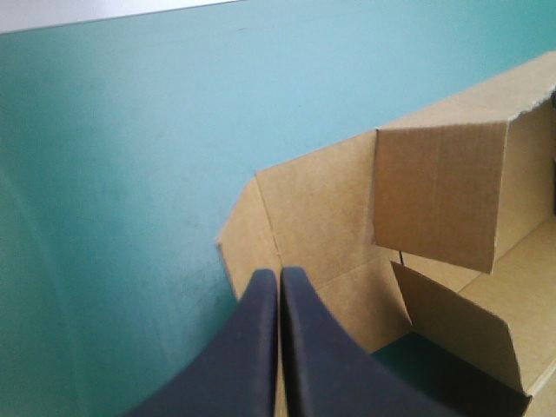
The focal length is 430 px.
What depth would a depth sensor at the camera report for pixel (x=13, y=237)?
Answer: 39.1 cm
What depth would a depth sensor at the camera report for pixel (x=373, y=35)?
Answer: 59.3 cm
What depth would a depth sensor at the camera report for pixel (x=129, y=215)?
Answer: 41.9 cm
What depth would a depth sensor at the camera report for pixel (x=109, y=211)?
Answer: 41.8 cm
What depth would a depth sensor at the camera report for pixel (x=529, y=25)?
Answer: 66.1 cm
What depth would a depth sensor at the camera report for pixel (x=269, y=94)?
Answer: 51.7 cm
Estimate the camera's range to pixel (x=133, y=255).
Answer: 40.1 cm
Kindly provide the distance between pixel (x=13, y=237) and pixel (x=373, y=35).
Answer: 49.4 cm
